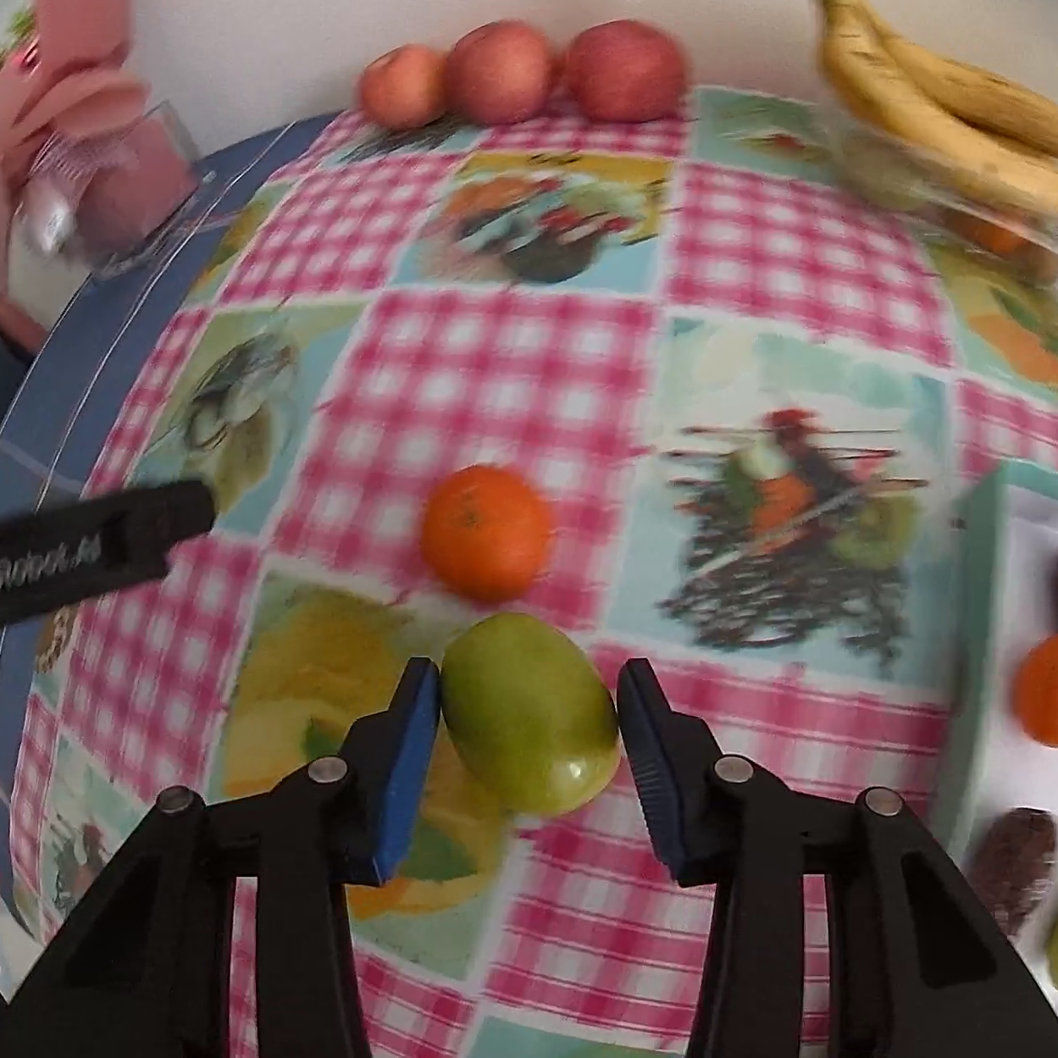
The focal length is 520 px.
Along the camera's viewing axis, the mandarin seen at (485, 532) is 0.136 metres out.
Edge to edge, the mandarin seen at (485, 532) spans 0.038 metres.
In camera coordinates, the oval green fruit seen at (530, 715) has a depth of 0.098 metres.
